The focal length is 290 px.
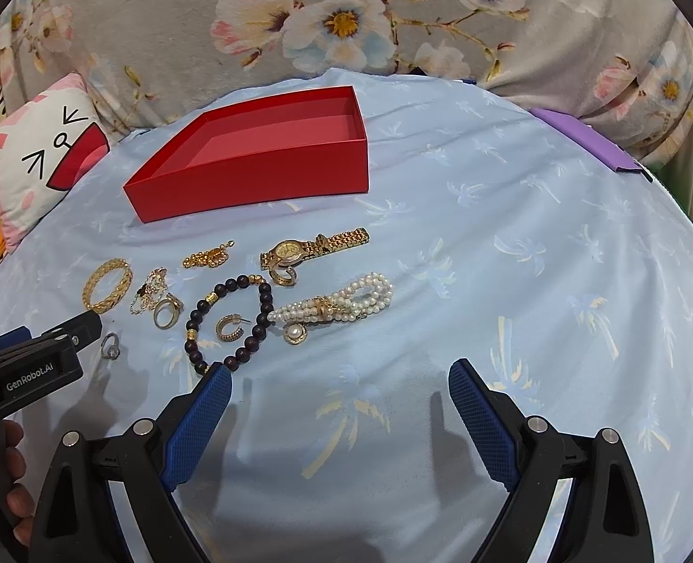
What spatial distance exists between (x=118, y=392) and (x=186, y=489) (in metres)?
0.081

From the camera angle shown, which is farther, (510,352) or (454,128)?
(454,128)

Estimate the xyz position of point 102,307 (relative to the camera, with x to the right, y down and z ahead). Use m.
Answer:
(-0.200, 0.021, 0.178)

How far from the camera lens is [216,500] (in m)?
0.095

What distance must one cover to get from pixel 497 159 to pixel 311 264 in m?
0.265

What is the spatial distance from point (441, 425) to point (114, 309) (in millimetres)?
238

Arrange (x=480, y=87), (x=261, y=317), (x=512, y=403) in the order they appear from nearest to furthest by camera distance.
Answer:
1. (x=512, y=403)
2. (x=261, y=317)
3. (x=480, y=87)

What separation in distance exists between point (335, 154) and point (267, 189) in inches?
2.60

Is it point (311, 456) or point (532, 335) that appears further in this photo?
point (532, 335)

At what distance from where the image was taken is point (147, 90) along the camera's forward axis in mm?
449

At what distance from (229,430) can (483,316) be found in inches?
5.84

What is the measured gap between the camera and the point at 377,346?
147mm

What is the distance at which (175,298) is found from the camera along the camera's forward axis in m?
0.175

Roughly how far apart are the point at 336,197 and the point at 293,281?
0.099 metres

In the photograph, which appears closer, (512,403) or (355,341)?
(512,403)

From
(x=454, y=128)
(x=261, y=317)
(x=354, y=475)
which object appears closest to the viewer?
(x=354, y=475)

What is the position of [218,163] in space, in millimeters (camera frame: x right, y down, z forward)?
(-107, -100, 214)

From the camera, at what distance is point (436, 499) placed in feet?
0.306

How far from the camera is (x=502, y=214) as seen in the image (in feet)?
0.712

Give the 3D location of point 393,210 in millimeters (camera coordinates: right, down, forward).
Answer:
(38, -57, 228)

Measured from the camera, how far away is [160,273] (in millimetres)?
198

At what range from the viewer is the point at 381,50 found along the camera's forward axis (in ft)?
1.516

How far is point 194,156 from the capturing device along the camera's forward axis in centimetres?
35.4
